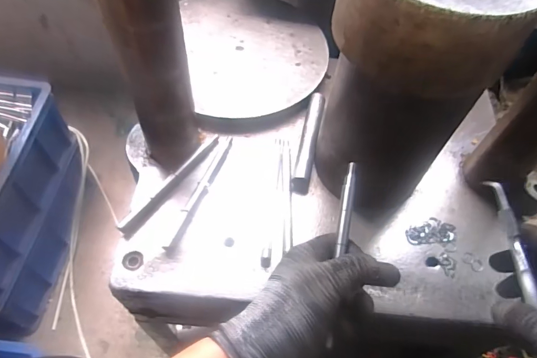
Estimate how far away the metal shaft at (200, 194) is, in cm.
45.5
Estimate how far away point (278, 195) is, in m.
0.450
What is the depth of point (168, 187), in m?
0.448
